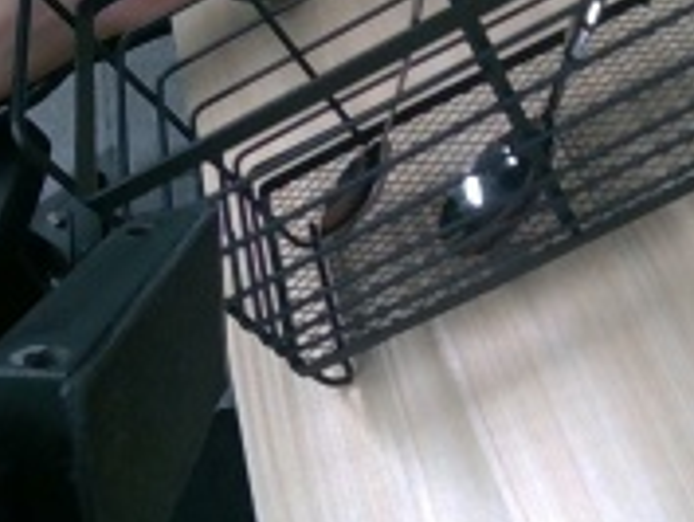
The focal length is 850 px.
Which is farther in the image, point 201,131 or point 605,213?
point 201,131

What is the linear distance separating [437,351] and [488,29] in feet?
0.466

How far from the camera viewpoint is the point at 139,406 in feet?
0.258

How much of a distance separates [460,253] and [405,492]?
77 millimetres

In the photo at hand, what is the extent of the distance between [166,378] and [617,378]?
198 millimetres

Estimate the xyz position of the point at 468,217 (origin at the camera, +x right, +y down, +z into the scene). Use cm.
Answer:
(3.9, -1.4, 26.6)

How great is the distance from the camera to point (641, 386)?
250mm

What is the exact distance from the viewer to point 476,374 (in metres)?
0.278

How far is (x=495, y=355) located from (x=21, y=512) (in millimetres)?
220

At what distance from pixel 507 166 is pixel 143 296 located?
7.74 inches

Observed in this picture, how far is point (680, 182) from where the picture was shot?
23.9 centimetres

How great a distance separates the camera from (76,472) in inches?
2.74

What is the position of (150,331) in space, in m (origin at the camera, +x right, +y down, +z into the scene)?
(-0.018, 0.006, 0.081)

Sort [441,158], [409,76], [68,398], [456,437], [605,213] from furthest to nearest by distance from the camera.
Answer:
[409,76] → [441,158] → [456,437] → [605,213] → [68,398]

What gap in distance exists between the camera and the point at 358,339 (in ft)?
0.876

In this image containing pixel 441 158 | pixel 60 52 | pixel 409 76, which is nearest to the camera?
pixel 441 158

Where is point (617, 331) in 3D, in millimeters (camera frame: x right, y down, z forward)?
(85, 22, 261)

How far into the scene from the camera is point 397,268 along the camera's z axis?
30.0cm

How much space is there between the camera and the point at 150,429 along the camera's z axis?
82 millimetres

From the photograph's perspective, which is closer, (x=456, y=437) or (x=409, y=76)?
(x=456, y=437)

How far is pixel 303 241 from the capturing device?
1.062 feet

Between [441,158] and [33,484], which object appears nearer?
[33,484]
